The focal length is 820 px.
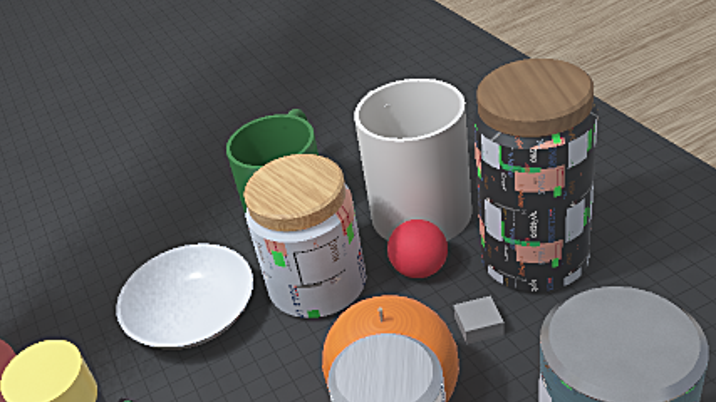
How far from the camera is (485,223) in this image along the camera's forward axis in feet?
1.865

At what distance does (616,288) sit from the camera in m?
0.434

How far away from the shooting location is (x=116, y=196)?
2.433 ft

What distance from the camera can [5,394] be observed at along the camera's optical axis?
271mm

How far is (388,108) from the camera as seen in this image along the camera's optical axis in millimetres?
640

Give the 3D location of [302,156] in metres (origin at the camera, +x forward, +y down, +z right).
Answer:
(0.576, -0.031, -0.040)

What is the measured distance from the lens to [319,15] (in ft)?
3.121

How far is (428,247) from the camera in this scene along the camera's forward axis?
584mm

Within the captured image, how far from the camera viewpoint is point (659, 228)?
0.618 m

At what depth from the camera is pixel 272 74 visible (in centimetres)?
86.7
